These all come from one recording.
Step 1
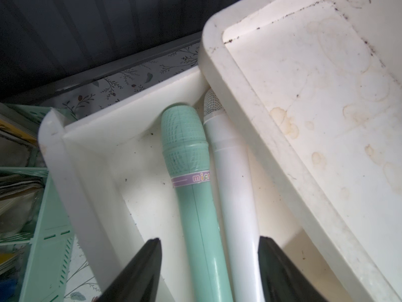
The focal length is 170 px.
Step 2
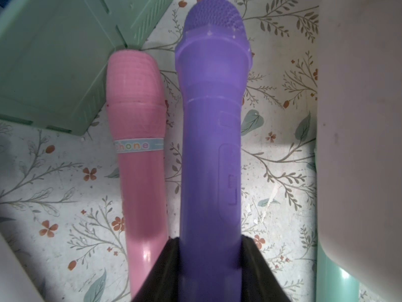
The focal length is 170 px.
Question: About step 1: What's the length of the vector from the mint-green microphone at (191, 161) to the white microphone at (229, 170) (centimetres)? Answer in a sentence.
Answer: I'd say 3.6 centimetres.

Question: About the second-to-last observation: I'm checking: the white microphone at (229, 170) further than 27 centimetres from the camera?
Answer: no

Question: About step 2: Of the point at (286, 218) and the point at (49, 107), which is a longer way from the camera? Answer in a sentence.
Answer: My answer is the point at (286, 218).

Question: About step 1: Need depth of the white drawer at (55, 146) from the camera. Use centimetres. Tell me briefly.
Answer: Somewhere near 11.9 centimetres.

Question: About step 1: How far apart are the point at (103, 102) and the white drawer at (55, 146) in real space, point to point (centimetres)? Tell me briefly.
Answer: Approximately 26.8 centimetres.

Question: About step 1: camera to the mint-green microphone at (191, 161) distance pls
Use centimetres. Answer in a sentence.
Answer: The mint-green microphone at (191, 161) sits about 14.2 centimetres away.

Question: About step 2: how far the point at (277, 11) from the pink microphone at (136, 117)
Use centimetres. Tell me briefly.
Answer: Roughly 18.4 centimetres in a straight line.

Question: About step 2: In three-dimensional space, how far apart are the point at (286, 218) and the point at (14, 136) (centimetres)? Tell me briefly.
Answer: Straight line: 26.4 centimetres.

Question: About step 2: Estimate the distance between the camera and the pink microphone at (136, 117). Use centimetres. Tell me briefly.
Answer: Depth: 12.2 centimetres.

